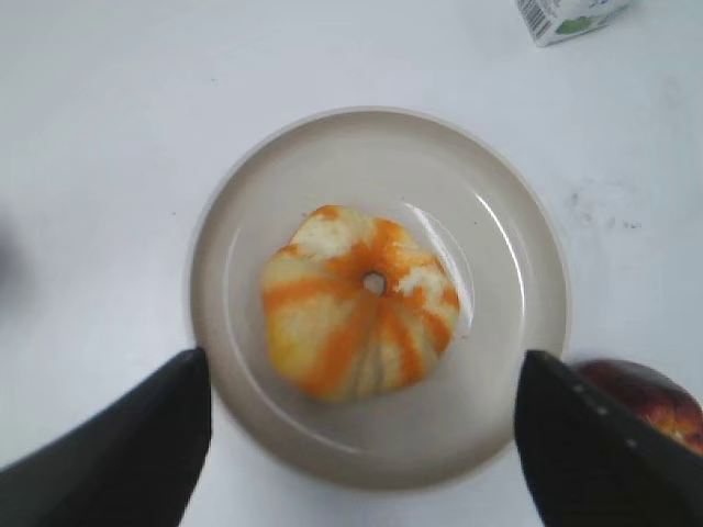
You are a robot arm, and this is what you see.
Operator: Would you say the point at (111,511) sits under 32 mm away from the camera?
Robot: no
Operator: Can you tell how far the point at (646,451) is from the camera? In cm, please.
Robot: 7.8 cm
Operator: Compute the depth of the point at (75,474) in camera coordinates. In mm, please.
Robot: 72 mm
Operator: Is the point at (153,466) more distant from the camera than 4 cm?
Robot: yes
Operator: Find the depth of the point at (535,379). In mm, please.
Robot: 108 mm
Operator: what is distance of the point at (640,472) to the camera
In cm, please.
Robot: 7.4 cm
